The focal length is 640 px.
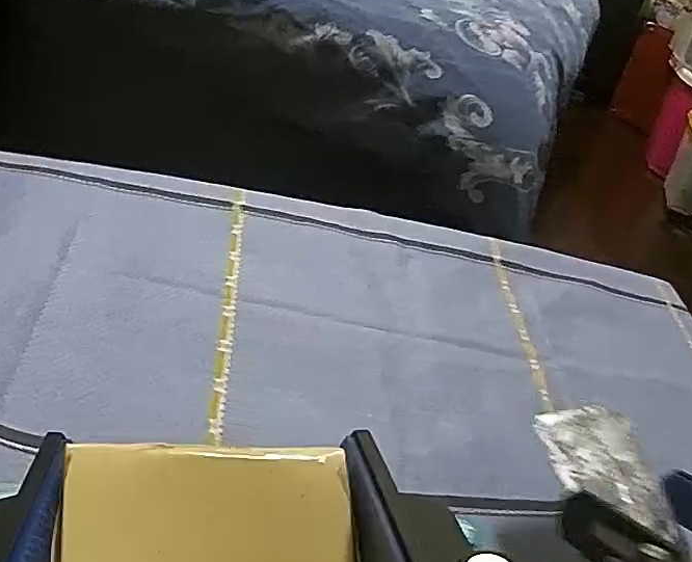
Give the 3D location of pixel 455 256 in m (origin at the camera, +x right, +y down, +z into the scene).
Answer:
(0.064, -0.014, 0.368)

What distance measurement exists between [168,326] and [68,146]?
0.458 meters

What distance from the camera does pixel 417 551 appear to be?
8.5cm

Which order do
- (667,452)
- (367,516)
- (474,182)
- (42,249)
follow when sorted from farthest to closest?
(474,182) → (667,452) → (42,249) → (367,516)

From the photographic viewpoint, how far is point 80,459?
0.096 meters

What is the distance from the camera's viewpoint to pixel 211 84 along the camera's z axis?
1.755 ft

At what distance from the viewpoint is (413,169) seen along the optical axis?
510 mm

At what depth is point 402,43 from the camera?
0.506 metres

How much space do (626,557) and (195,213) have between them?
0.254 m

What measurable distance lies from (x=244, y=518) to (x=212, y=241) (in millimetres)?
222

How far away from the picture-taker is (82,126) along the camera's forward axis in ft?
1.973

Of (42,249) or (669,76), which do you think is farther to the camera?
(669,76)

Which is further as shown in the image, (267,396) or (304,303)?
(304,303)

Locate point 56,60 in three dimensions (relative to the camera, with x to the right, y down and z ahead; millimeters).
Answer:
(-287, -230, 574)

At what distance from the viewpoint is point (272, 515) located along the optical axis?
99mm

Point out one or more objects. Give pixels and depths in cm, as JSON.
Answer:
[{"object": "gold packet", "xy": [203, 547], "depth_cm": 9.3}, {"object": "striped tablecloth", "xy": [110, 318], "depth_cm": 24.6}]

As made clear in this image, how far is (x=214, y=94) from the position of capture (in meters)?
0.539

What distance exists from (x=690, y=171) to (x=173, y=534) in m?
2.279
